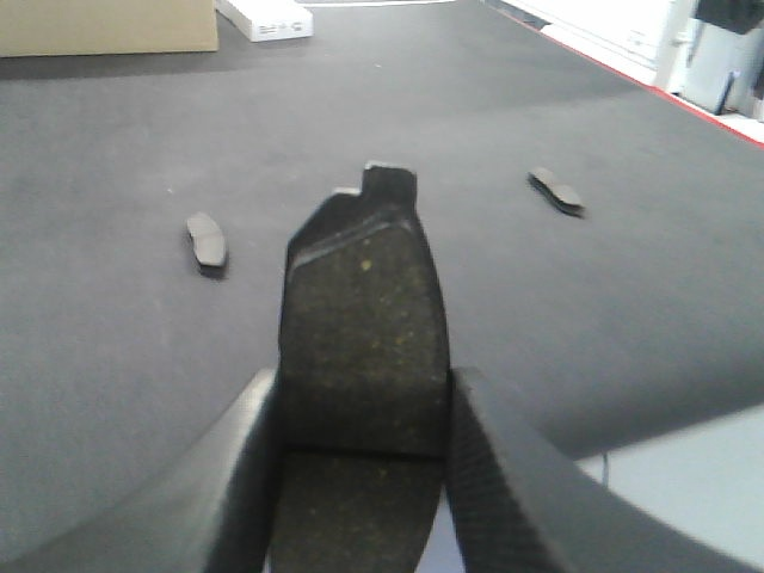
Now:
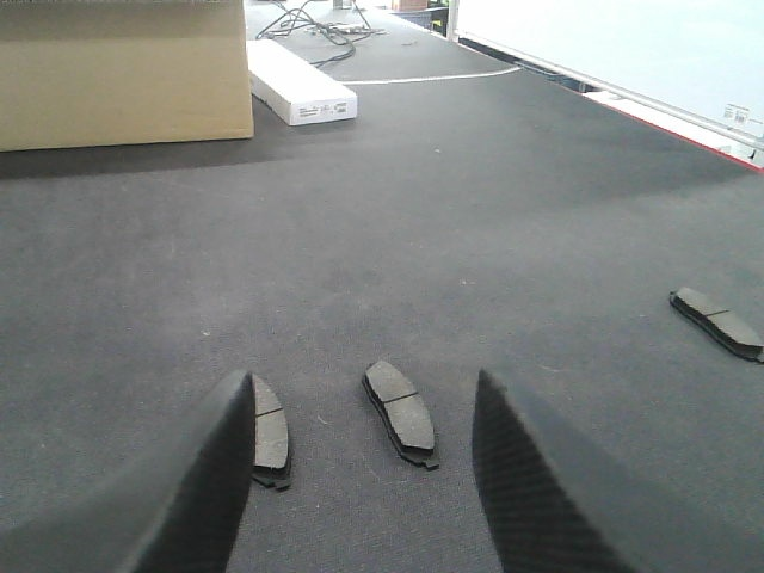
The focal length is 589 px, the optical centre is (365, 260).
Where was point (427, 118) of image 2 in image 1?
[376, 38]
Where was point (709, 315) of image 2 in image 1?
[550, 186]
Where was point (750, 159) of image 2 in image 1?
[642, 78]
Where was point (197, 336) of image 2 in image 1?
[163, 191]
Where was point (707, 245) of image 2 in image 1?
[575, 141]
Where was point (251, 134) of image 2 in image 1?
[216, 47]
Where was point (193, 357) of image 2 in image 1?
[160, 204]
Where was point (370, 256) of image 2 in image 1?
[304, 143]
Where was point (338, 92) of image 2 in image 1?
[296, 13]
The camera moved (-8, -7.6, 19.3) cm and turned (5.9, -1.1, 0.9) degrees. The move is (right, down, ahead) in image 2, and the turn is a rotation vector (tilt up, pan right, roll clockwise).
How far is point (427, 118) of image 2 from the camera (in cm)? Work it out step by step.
Match in image 1: (376, 38)
Lens distortion: small
With the camera's turn undone = (376, 38) rotated by (-5.9, 1.1, -0.9) degrees = (384, 105)
Parallax in x = 384 - 427 = -43 px
Pixels from centre = 384 - 365 = 19 px
Depth = (focal length * move right - pixels from centre * move ahead) / parallax = (589 * (-8) - 19 * 19.3) / (-43) = (-4712 - 366.7) / (-43) = -5078.7 / (-43) = 118.1 cm
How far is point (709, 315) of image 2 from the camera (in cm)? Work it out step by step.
Match in image 1: (550, 186)
Lens distortion: small
With the camera's turn undone = (550, 186) rotated by (-5.9, 1.1, -0.9) degrees = (560, 244)
Parallax in x = 560 - 709 = -149 px
Pixels from centre = 560 - 365 = 195 px
Depth = (focal length * move right - pixels from centre * move ahead) / parallax = (589 * (-8) - 195 * 19.3) / (-149) = (-4712 - 3763.5) / (-149) = -8475.5 / (-149) = 56.9 cm
